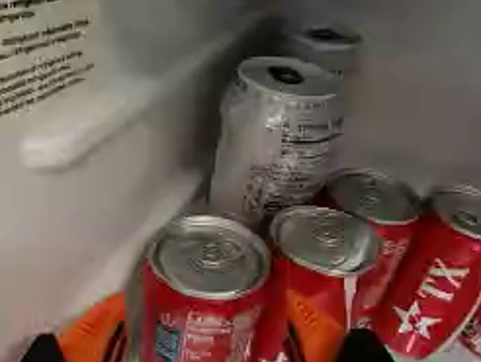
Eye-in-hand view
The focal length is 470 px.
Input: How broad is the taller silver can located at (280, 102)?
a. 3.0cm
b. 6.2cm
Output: b.
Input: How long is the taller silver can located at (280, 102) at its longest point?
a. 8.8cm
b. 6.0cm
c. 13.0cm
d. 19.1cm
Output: a.
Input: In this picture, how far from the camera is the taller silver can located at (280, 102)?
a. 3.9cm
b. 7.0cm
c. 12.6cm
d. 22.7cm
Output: d.
